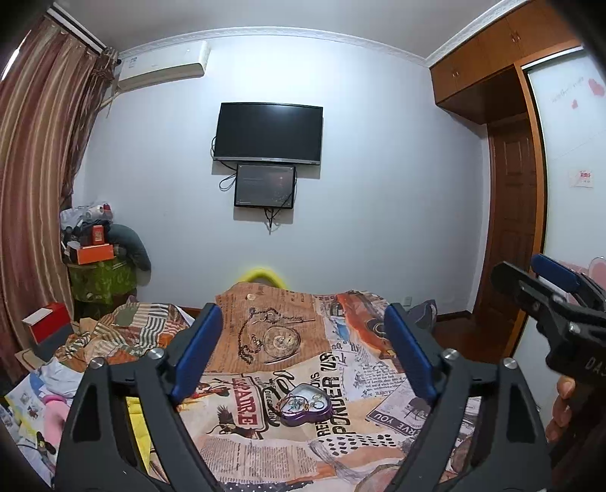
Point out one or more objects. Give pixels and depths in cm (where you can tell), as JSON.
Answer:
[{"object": "purple heart-shaped jewelry box", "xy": [305, 406], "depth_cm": 37.0}, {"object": "wooden wardrobe", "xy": [511, 189]}, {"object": "TV", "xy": [269, 133], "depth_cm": 144.2}, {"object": "printed newspaper-pattern sheet", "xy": [341, 363], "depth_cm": 55.5}]

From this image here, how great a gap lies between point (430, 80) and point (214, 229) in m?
2.35

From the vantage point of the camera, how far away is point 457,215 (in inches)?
70.27

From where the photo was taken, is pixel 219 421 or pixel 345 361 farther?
pixel 345 361

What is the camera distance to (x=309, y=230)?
164.5cm

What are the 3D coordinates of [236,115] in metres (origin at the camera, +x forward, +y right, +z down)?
(1.391, -0.461, -0.888)

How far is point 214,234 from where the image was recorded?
1.57m

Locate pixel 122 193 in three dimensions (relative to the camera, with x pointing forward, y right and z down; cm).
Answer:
(140.8, -144.0, -40.3)

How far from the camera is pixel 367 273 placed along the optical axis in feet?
5.76

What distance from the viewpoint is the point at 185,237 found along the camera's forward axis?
153.9cm

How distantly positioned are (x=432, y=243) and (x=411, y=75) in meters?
1.56

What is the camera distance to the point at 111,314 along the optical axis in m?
0.86

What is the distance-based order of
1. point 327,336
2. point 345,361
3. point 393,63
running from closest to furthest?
point 345,361
point 327,336
point 393,63

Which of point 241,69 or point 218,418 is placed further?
point 241,69

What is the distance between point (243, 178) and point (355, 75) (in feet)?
4.08

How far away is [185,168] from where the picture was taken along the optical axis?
1467 mm

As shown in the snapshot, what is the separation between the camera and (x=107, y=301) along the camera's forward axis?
1.01 metres

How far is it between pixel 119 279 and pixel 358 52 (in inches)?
102.55
